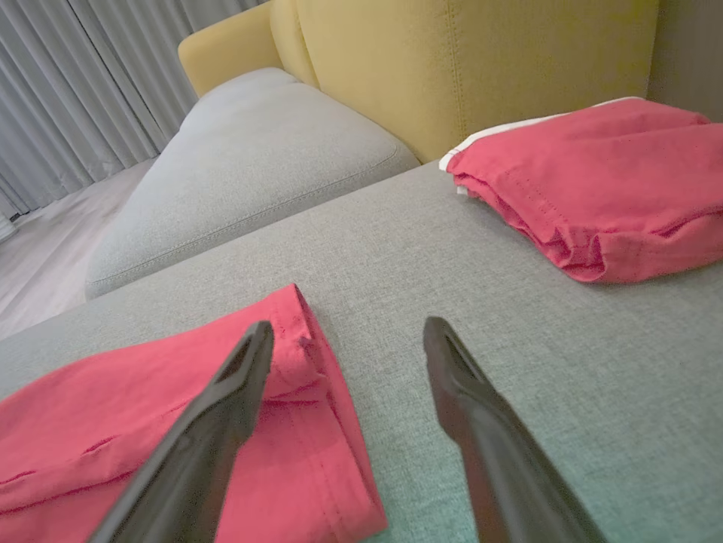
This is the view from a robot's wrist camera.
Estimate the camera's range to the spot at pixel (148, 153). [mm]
3260
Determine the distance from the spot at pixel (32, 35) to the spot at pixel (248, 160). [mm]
3447
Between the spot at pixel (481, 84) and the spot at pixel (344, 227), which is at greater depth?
spot at pixel (481, 84)
